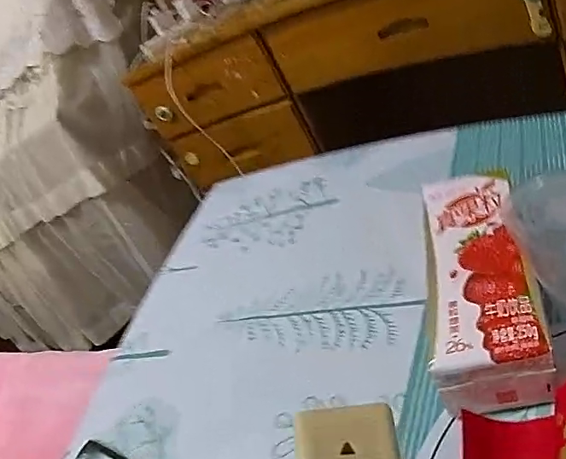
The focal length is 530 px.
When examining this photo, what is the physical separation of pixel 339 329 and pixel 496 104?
0.701m

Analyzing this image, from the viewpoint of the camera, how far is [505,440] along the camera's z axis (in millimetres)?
195

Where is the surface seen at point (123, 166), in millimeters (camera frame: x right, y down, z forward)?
(-373, -158, 1187)

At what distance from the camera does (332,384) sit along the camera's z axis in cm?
26.9

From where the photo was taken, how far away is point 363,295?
0.311m

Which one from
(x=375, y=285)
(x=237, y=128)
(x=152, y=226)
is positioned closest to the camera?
(x=375, y=285)

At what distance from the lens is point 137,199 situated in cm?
121.9

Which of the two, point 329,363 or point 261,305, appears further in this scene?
point 261,305

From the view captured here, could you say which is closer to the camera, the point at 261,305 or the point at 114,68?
the point at 261,305

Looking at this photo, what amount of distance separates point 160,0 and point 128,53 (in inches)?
5.84

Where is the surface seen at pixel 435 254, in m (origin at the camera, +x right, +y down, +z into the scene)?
(0.075, 0.011, 0.251)

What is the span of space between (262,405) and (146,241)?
1.034 m

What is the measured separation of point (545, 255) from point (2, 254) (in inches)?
62.67

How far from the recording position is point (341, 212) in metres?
0.390

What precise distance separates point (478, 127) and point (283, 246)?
0.604ft

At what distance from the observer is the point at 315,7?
849 mm

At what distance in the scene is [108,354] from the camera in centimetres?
65.8

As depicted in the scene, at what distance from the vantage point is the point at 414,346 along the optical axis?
0.861 feet

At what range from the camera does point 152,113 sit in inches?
43.58

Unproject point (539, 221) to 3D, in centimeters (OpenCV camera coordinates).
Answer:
(10.8, -0.7, 20.4)

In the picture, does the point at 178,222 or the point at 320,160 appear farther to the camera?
the point at 178,222

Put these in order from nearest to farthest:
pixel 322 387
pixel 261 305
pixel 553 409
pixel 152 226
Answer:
pixel 553 409 < pixel 322 387 < pixel 261 305 < pixel 152 226

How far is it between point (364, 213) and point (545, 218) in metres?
0.182
